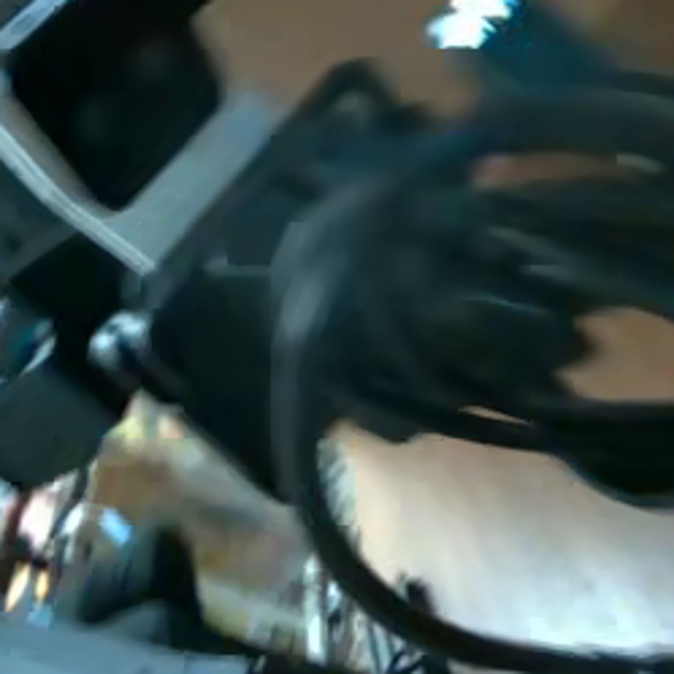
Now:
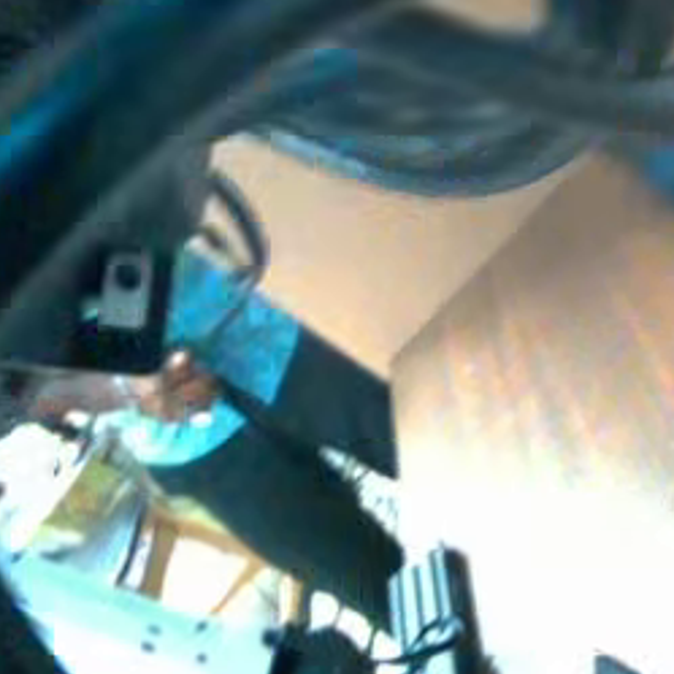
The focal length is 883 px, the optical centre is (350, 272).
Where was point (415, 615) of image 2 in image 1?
[385, 644]
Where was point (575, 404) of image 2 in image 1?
hidden
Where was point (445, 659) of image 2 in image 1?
out of view
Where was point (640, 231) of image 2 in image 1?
hidden
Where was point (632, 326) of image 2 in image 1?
hidden
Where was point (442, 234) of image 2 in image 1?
hidden
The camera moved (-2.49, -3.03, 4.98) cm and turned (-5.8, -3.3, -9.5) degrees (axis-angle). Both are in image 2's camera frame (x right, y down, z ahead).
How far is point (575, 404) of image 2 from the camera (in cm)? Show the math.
Match in image 1: hidden, so can't triangulate
Estimated depth: about 70.2 cm
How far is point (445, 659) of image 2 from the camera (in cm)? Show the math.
Match in image 1: out of view, so can't triangulate
Estimated depth: about 60.8 cm
